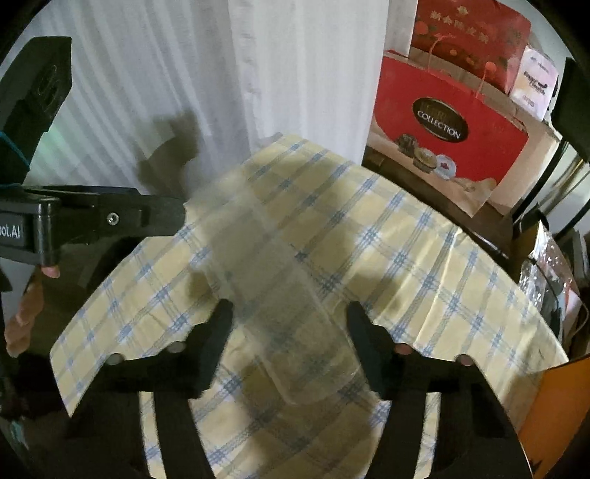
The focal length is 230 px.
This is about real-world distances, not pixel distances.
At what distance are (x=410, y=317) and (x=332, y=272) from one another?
63mm

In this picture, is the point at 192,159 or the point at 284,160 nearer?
the point at 284,160

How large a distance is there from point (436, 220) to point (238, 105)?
0.230 meters

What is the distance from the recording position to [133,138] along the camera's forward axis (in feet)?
0.767

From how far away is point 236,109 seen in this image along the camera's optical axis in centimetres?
21.9

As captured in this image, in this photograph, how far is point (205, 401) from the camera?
0.113 meters

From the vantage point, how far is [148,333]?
13.7 centimetres

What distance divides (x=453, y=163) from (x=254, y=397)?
477 mm

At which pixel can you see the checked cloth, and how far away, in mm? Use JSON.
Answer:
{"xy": [424, 280], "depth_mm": 142}

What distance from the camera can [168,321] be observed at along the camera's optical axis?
0.142m

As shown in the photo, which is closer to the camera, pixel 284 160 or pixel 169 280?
pixel 169 280

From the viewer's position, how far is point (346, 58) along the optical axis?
0.220 m

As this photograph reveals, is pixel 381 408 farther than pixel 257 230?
No

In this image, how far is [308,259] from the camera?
0.159 m

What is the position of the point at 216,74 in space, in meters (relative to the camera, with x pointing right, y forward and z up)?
(-0.078, 0.186, 0.185)

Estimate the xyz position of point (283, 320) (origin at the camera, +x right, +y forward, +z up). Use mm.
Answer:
(-3, 139, -48)

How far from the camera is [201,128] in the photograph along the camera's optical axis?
0.828 feet

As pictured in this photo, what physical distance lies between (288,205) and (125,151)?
0.266 meters
